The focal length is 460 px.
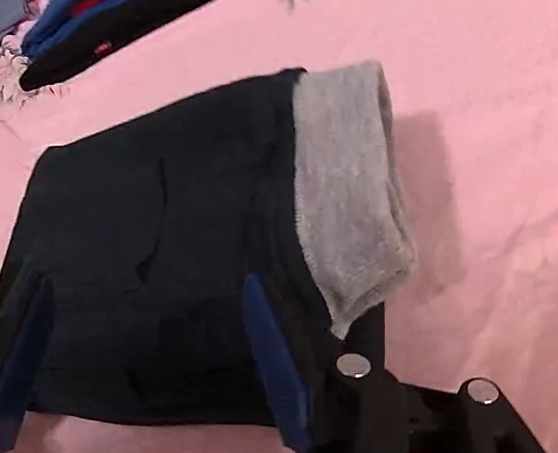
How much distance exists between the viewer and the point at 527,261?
0.549 ft

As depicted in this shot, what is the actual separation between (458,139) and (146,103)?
258mm

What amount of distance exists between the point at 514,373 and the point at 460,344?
0.083 feet

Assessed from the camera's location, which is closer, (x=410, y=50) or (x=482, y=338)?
(x=482, y=338)

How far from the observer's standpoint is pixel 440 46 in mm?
263

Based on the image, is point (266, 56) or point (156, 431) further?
point (266, 56)

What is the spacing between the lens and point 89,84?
426 millimetres

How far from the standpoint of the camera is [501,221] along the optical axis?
7.23 inches

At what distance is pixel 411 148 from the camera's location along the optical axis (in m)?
0.23

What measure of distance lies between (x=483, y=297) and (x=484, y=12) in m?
0.20

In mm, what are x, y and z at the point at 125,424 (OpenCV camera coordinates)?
(-61, 89, 180)

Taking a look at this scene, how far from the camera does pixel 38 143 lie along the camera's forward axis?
41.0cm

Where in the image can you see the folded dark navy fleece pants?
(158,229)

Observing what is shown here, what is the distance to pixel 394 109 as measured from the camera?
9.84 inches

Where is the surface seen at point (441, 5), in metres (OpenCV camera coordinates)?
(0.124, -0.146, 0.283)

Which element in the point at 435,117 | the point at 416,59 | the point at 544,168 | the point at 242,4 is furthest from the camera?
the point at 242,4

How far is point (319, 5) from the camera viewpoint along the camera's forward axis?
342mm

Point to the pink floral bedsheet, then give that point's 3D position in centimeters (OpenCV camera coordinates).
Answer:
(530, 199), at (11.4, -0.8, 18.3)

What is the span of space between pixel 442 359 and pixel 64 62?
19.08 inches
